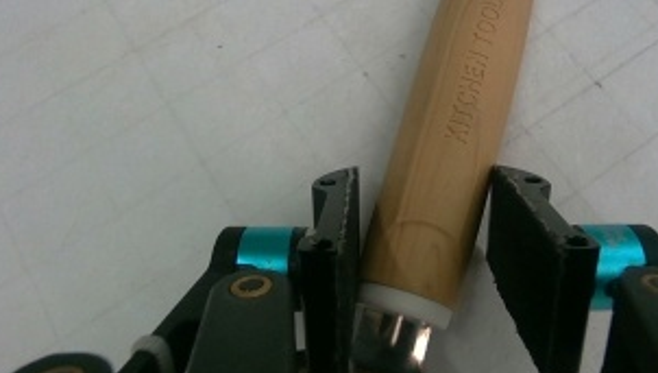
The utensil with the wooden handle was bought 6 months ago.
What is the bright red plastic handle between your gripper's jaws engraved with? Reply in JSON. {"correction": "The handle is not bright red plastic; it is light brown and looks like wood.", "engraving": "It appears to read KITCHEN TOOL, running toward the edge of the view."}
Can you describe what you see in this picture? A wooden-handled utensil with a white band and a shiny metal part lies between your black gripper jaws, above a pale surface with faint lines.
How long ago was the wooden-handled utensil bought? 6 months ago
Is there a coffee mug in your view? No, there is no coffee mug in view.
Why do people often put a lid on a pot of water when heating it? A lid traps heat and steam, so the water boils faster.
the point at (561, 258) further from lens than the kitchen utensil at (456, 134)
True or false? false
